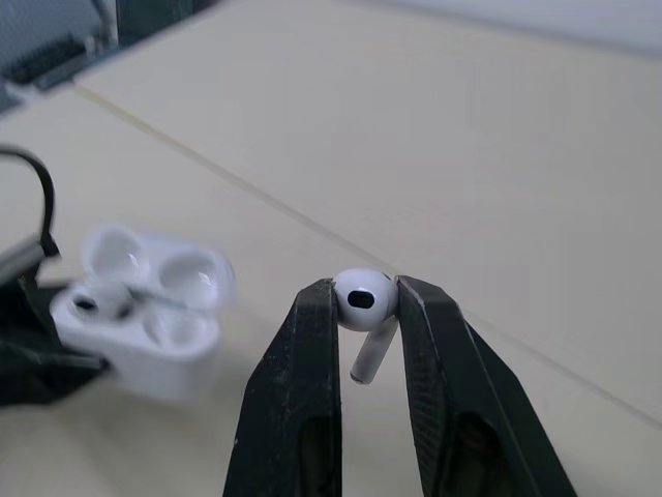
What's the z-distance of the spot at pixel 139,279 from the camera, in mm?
The depth is 145 mm.

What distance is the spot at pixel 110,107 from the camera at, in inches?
Maybe 20.0 in.

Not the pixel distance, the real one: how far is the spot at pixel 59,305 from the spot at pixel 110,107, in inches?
Straight line: 18.0 in.

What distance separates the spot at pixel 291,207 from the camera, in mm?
Around 351 mm.

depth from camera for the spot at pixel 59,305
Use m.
The depth is 0.144 m.

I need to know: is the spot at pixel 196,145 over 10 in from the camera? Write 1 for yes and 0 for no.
1

